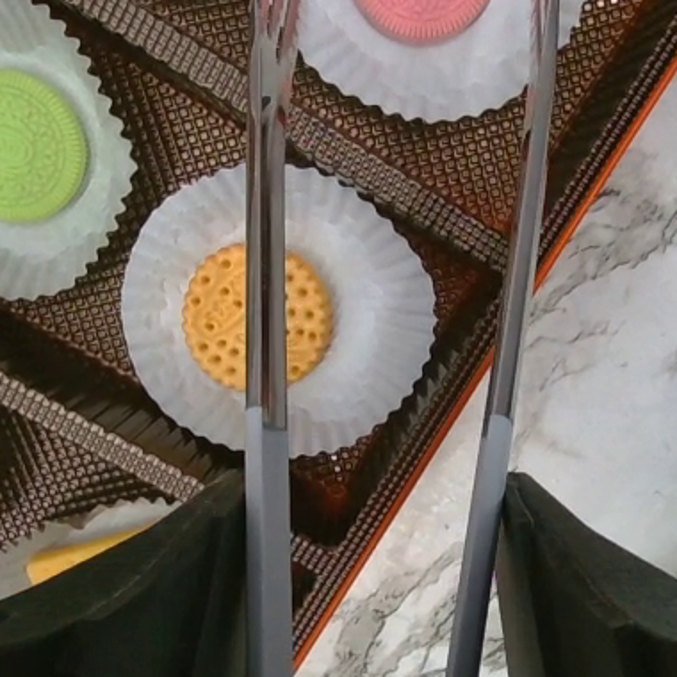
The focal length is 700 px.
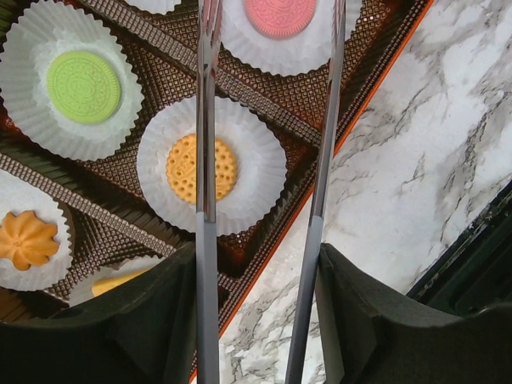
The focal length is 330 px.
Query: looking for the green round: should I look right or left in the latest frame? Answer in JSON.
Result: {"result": "left"}
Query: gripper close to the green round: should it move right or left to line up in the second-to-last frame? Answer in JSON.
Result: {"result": "left"}
